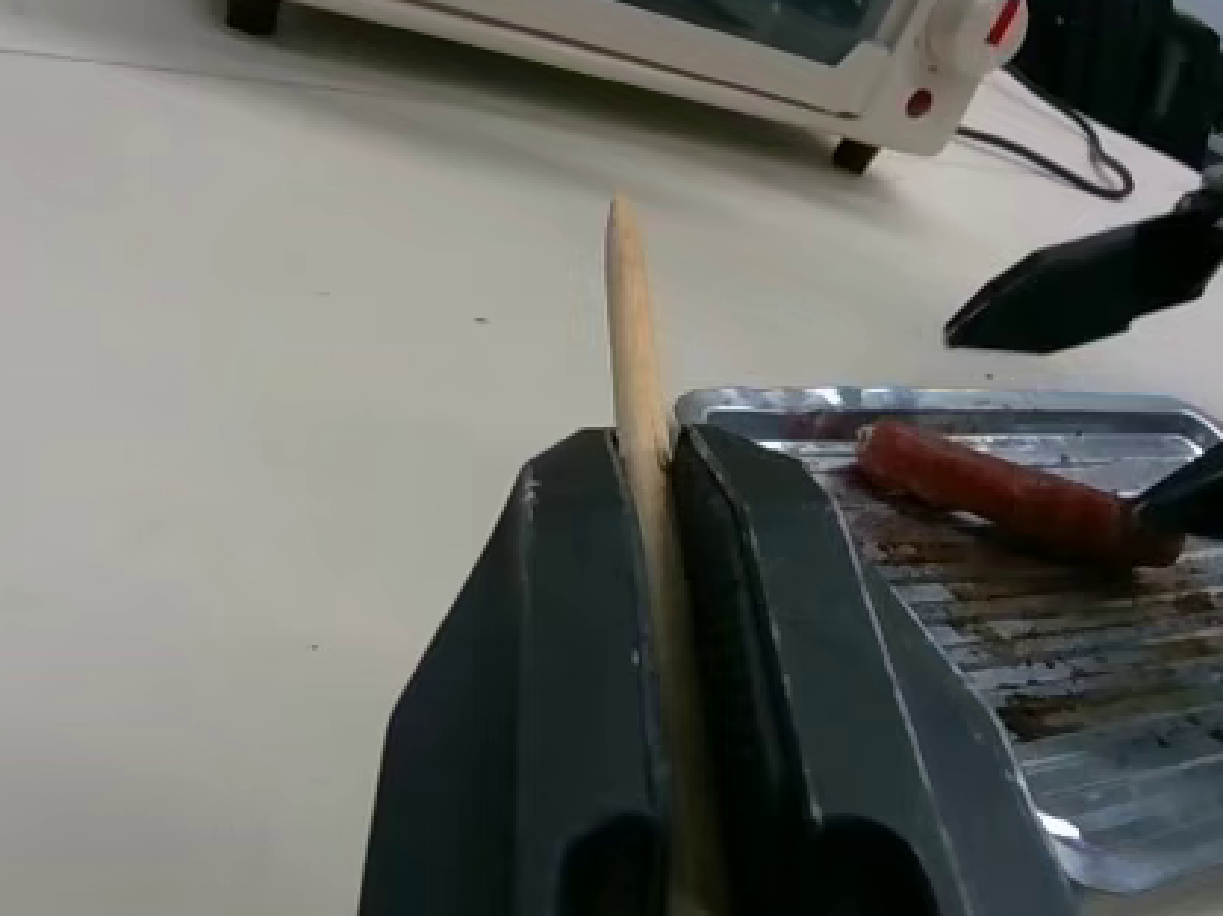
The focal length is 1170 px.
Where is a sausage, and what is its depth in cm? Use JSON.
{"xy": [1080, 522], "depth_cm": 27.2}
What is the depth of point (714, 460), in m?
0.085
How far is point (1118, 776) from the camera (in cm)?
22.6
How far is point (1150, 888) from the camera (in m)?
0.204
